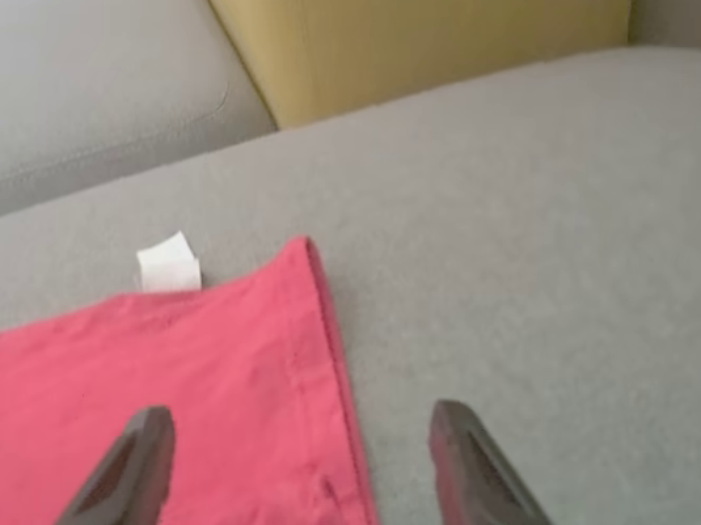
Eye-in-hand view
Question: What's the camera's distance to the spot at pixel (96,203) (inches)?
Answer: About 15.5 inches.

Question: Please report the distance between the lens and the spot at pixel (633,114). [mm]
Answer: About 381 millimeters.

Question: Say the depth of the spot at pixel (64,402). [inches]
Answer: About 9.2 inches.

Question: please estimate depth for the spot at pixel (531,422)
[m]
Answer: About 0.210 meters.

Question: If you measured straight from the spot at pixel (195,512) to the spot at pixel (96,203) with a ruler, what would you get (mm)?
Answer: About 258 millimeters.

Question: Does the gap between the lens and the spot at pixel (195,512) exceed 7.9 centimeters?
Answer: Yes.

